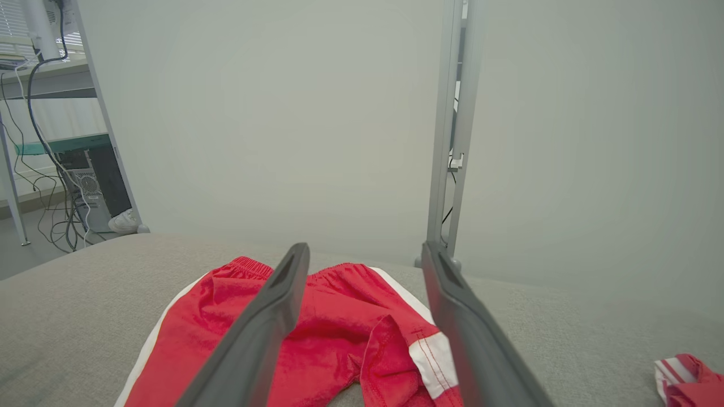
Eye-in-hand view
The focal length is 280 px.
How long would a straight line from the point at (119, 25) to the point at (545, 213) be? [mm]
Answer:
about 1159 mm
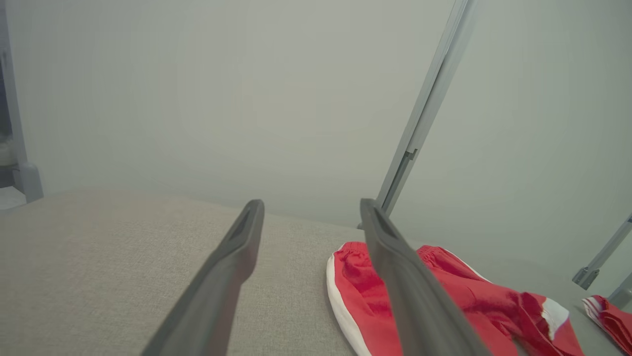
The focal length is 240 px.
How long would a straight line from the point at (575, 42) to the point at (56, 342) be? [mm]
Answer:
about 1107 mm
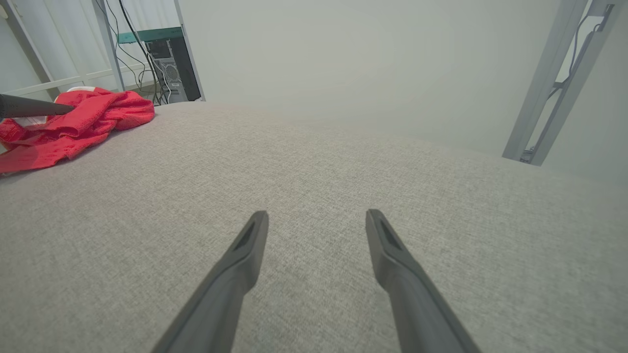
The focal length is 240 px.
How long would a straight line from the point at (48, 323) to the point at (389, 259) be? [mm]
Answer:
about 158 mm
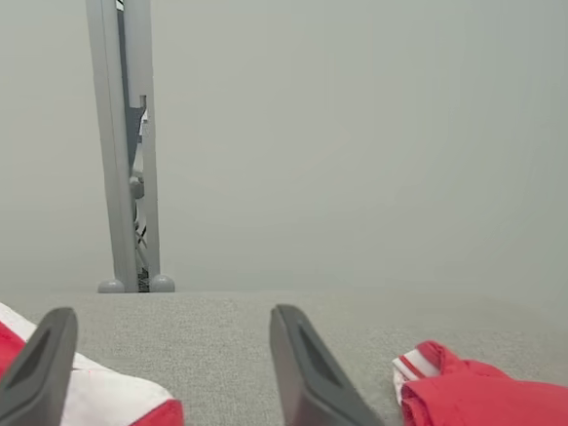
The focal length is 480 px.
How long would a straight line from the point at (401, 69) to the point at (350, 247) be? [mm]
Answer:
about 238 mm
